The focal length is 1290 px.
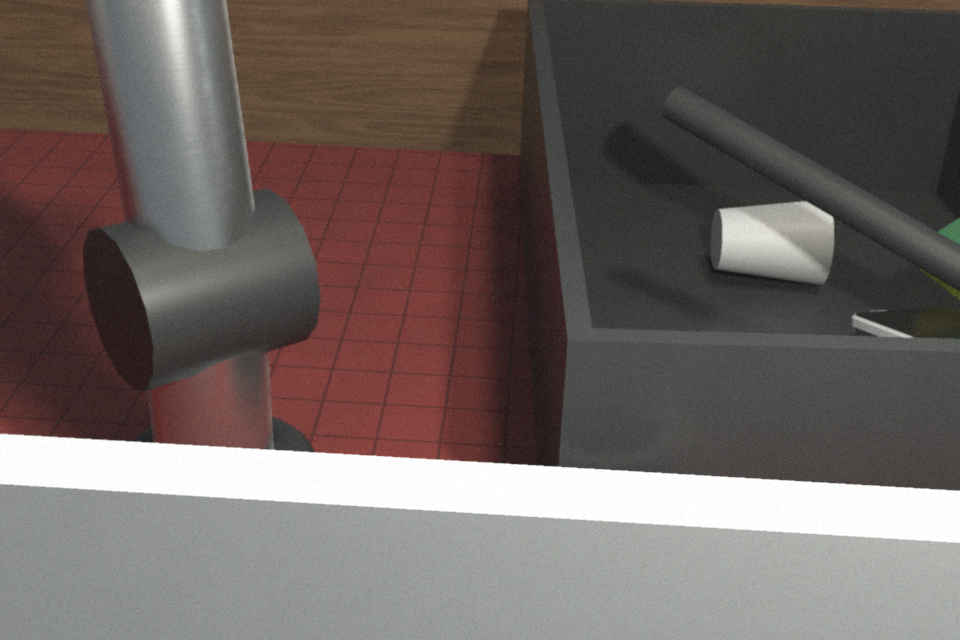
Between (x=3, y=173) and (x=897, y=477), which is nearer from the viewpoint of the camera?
(x=897, y=477)

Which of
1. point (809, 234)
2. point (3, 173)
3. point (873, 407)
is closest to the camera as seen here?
point (873, 407)

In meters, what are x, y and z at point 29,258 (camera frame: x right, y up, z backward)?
(-0.359, 0.049, -1.029)

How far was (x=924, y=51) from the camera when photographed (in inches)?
44.69

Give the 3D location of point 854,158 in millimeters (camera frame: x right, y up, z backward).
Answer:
(343, 148, -1184)

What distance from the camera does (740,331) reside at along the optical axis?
95.6 cm

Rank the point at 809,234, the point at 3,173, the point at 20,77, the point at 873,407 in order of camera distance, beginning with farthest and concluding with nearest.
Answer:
the point at 20,77 > the point at 3,173 > the point at 809,234 > the point at 873,407

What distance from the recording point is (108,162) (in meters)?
1.207

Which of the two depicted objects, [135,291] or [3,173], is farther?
[3,173]

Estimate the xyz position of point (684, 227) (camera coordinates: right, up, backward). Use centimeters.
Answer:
(17.6, 8.0, -111.4)

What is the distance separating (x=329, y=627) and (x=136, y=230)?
14.54 inches

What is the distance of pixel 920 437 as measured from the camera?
2.053ft

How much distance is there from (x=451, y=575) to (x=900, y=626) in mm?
109

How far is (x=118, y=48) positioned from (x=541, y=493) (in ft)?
1.286

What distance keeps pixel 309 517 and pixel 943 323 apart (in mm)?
588

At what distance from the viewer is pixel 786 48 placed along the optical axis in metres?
1.134

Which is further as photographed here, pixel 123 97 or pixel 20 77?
pixel 20 77

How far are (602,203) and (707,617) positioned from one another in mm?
859

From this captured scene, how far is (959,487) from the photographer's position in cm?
64.0

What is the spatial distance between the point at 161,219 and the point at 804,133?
710 mm

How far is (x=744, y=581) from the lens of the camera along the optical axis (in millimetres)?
308

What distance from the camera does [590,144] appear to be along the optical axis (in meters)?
1.178

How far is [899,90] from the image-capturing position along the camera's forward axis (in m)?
1.153
